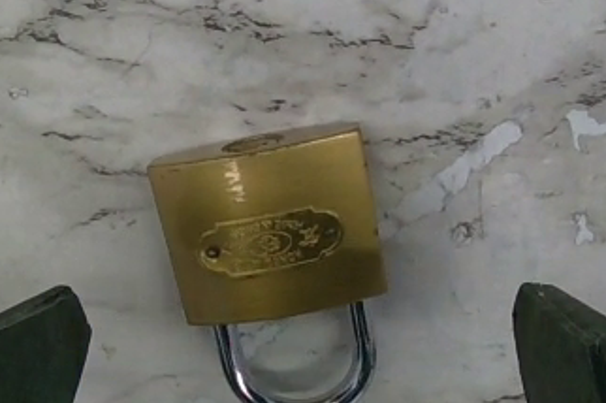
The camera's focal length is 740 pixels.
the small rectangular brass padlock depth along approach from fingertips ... 2 cm
